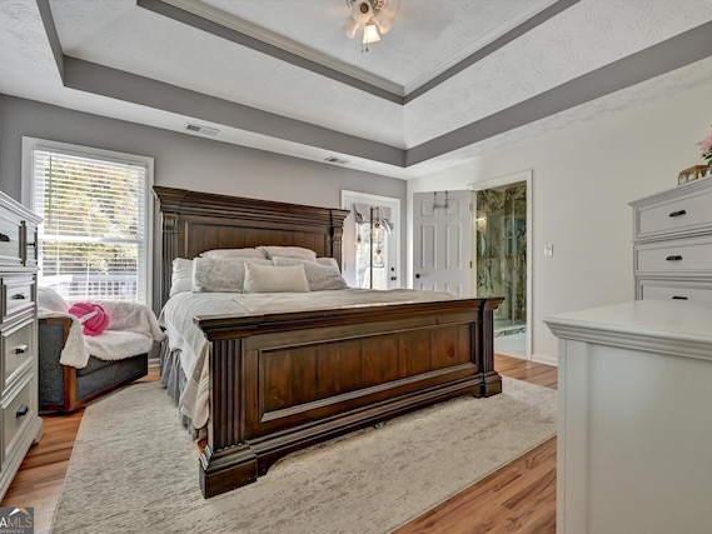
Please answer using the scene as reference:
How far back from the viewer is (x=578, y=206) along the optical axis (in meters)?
3.51

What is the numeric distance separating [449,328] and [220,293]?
74.0 inches

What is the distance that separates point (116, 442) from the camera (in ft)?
6.35

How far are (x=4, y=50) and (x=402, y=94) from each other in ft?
11.5

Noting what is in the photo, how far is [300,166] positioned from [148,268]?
2.13 m

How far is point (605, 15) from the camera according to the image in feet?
8.47

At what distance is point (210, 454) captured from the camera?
1.52 metres

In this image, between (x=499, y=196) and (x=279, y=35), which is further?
(x=499, y=196)

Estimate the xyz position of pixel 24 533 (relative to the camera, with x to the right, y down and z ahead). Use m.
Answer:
(-1.05, 0.85, 1.09)

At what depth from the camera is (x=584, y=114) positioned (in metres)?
3.24

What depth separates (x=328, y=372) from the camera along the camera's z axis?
1.95m

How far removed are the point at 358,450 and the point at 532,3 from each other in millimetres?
3482

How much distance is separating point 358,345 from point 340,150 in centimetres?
294

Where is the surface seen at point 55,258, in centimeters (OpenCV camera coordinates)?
(-266, -8, 304)

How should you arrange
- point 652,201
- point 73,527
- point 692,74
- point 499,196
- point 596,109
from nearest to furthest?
point 73,527
point 652,201
point 692,74
point 596,109
point 499,196

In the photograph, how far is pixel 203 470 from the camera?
1493mm

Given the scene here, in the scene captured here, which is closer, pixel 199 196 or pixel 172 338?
pixel 172 338

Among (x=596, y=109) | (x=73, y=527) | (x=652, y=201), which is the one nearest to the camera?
(x=73, y=527)

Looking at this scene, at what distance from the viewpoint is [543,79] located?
10.5 ft

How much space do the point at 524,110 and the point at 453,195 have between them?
1446 millimetres

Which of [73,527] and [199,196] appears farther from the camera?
[199,196]

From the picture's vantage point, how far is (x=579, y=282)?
3483mm

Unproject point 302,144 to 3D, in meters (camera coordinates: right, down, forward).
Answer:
(-0.62, -1.41, 3.98)
